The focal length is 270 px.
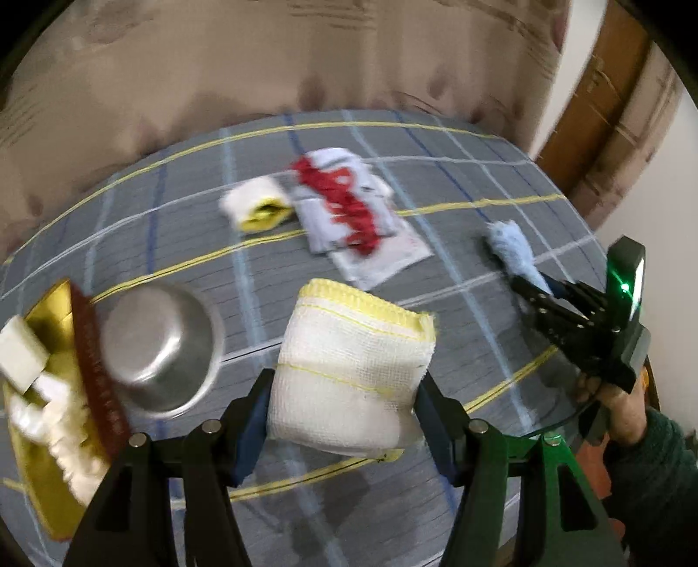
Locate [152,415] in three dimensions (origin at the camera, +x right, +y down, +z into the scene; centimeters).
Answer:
(-16.4, 9.7, 16.9)

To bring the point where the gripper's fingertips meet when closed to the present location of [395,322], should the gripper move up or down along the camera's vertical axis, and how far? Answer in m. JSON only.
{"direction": "up", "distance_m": 0.026}

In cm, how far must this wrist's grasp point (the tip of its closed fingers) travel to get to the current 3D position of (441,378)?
12.1

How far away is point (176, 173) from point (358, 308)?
14.33 inches

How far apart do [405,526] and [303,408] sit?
15.7 centimetres

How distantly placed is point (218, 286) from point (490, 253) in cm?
30.8

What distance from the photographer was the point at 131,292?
0.174m

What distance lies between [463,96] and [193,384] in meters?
0.703

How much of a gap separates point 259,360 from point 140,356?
99mm

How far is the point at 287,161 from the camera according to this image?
1.073 feet

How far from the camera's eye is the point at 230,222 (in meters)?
0.269

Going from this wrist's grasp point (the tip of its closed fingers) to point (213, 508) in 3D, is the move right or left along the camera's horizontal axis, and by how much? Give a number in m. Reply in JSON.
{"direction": "left", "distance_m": 0.029}

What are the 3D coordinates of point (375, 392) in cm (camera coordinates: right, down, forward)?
(1.2, 3.7, 10.3)

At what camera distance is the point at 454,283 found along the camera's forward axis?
0.264 m

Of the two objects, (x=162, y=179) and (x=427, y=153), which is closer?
(x=162, y=179)

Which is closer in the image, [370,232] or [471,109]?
[370,232]

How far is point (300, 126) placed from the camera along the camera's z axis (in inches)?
14.21

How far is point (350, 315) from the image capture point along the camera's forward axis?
0.107 meters

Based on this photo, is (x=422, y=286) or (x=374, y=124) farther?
(x=374, y=124)

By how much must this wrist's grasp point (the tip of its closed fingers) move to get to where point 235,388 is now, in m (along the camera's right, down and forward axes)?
(-0.087, 0.035, 0.063)

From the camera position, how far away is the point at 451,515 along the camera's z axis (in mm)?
153

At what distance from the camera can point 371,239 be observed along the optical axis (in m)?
0.237

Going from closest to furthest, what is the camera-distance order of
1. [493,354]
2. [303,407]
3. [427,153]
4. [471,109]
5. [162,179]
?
1. [303,407]
2. [493,354]
3. [162,179]
4. [427,153]
5. [471,109]

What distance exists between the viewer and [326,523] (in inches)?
5.81

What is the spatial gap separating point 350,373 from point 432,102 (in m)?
0.594

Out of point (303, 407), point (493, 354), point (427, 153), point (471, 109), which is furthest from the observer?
point (471, 109)

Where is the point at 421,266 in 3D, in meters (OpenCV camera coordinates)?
(0.080, -0.035, 0.268)
